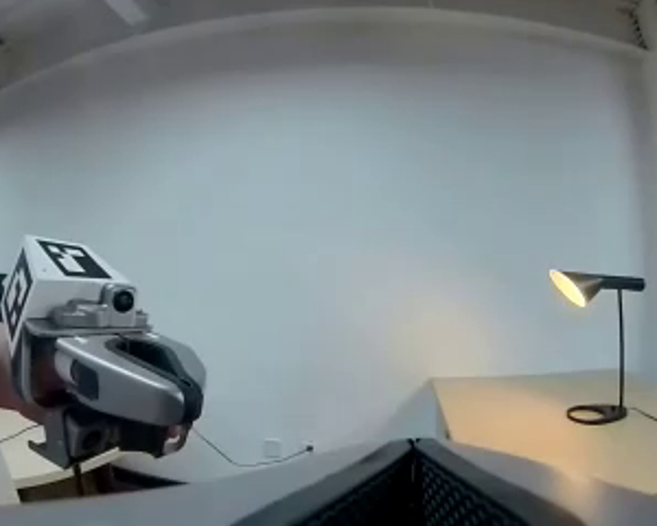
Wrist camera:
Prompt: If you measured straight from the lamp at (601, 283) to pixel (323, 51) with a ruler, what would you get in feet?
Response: 5.1ft

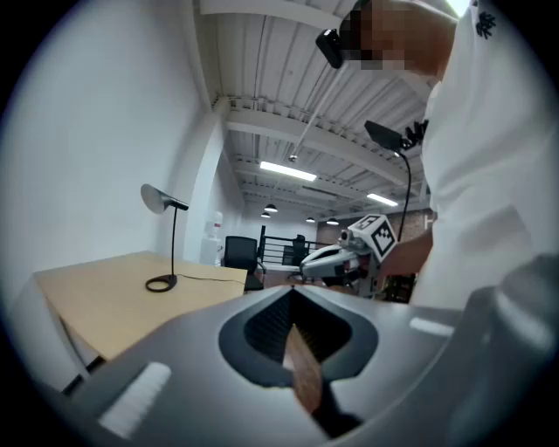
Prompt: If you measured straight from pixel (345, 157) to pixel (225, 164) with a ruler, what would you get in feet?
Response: 7.9ft

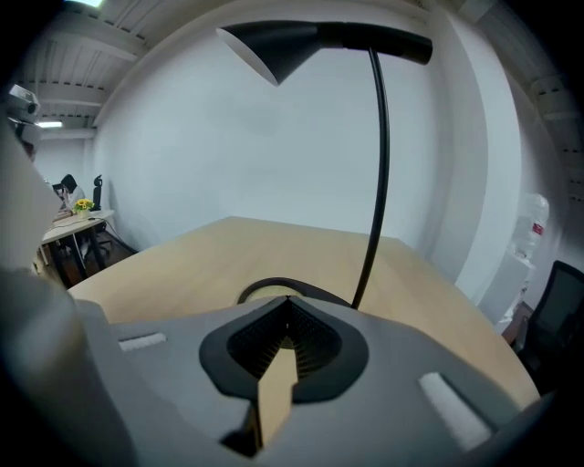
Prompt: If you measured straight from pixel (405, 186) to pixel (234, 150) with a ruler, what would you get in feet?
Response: 2.7ft

